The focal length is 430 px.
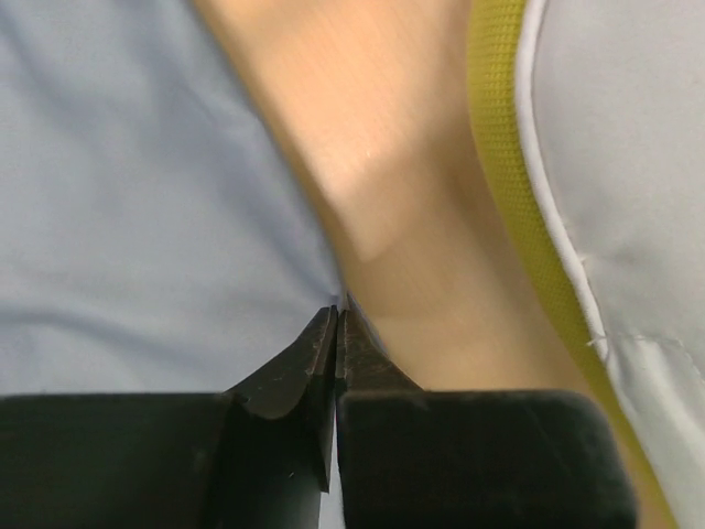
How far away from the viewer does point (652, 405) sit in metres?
0.084

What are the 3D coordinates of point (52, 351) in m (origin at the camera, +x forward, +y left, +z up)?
(0.182, 0.130, -0.034)

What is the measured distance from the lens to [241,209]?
0.488ft

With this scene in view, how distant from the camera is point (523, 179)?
86mm

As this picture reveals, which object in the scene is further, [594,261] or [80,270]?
[80,270]

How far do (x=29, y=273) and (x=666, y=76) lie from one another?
0.688ft

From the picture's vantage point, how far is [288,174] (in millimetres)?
143

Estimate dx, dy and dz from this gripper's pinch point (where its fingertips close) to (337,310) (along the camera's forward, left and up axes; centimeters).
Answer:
(-0.3, 0.0, 0.3)

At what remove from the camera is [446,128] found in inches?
5.14

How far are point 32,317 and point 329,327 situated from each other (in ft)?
0.458

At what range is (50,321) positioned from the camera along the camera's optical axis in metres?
0.177

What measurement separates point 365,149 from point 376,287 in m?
0.046

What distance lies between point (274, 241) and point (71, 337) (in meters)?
0.102

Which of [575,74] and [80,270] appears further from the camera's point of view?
[80,270]

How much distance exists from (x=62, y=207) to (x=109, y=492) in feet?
0.536

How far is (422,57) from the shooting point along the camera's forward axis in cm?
12.6

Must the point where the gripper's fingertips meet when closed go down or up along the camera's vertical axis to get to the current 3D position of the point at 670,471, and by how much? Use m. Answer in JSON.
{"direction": "down", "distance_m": 0.025}

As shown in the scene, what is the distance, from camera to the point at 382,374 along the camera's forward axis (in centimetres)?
8.8

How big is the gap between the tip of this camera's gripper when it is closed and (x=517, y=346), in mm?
63

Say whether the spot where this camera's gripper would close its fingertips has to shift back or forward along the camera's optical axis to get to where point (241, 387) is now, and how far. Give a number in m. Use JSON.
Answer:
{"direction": "back", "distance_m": 0.067}

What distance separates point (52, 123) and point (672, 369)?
0.631ft

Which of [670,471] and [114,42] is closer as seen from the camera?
[670,471]

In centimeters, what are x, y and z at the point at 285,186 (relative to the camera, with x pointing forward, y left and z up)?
(14.4, 2.3, 2.8)

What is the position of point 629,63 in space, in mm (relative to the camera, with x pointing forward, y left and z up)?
(68, -44, 33)

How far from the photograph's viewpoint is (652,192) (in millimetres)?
72
